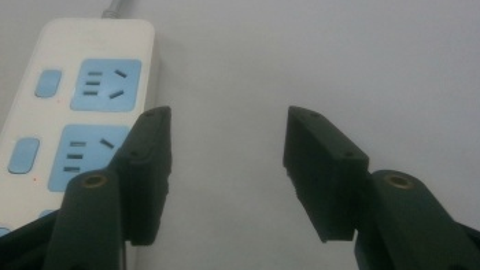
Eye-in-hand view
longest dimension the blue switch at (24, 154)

approximately 0.7 inches

